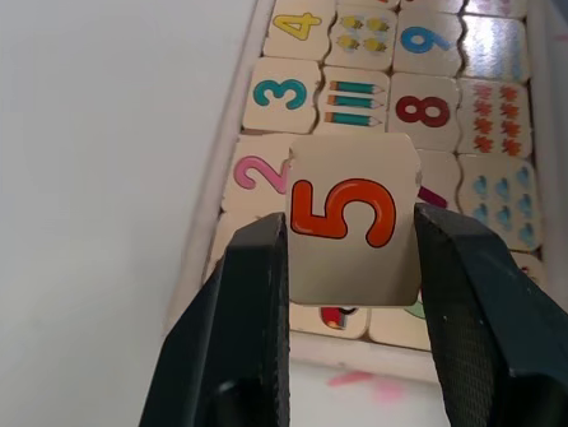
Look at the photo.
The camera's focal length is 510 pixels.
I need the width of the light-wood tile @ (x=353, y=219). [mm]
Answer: 25
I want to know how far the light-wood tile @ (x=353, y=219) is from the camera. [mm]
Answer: 100
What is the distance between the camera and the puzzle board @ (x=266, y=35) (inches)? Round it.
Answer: 9
